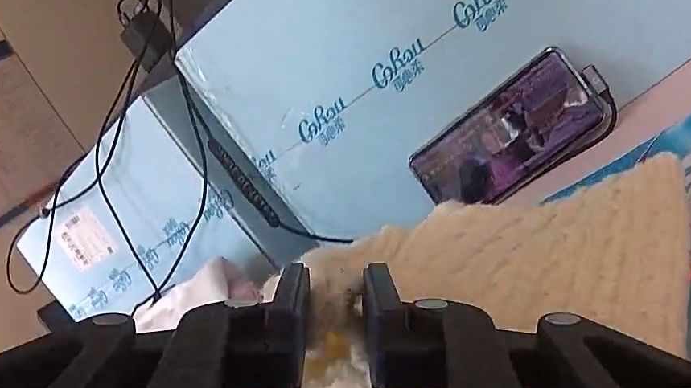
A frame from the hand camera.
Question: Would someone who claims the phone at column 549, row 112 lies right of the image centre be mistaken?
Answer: no

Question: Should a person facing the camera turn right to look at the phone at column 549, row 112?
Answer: no

